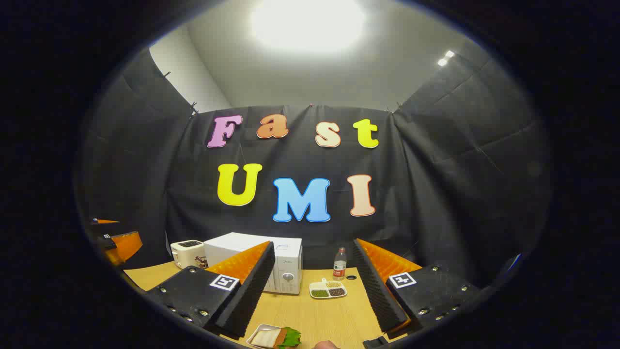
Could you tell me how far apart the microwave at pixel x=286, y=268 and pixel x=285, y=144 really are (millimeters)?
850

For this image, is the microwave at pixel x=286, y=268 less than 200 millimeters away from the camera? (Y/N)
N

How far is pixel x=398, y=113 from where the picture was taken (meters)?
1.070

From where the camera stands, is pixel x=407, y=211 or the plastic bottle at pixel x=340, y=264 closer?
plastic bottle at pixel x=340, y=264

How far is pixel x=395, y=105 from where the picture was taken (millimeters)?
1159

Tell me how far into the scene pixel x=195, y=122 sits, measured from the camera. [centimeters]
105.6

